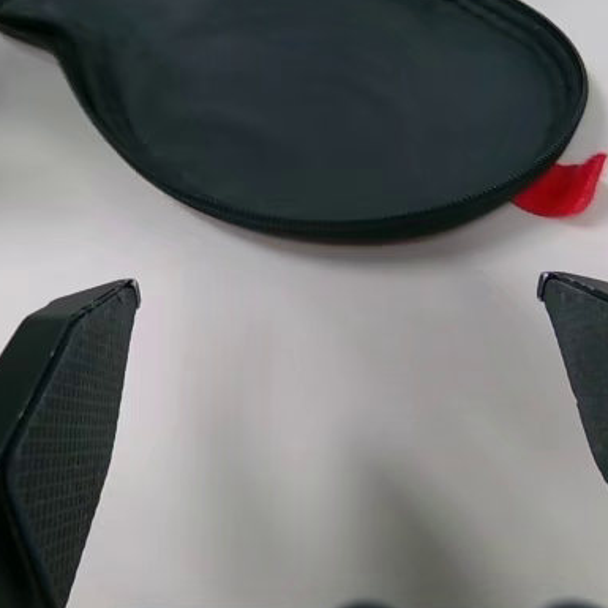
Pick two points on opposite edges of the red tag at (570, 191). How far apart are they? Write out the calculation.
Physical size ≈ 1.9 cm
Opposite edges: (551, 167), (585, 209)
Apparent size = √((585 - 551)² + (209 - 167)²) = 54 px
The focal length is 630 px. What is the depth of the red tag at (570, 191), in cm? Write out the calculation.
Distance = focal length × physical size / apparent size = 630 × 1.9 / 54 = 22.2 cm
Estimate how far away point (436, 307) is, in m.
0.185
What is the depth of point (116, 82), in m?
0.248
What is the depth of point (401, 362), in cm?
17.3
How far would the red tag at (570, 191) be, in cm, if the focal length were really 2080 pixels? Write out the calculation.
Distance = focal length × physical size / apparent size = 2080 × 1.9 / 54 = 73.2 cm
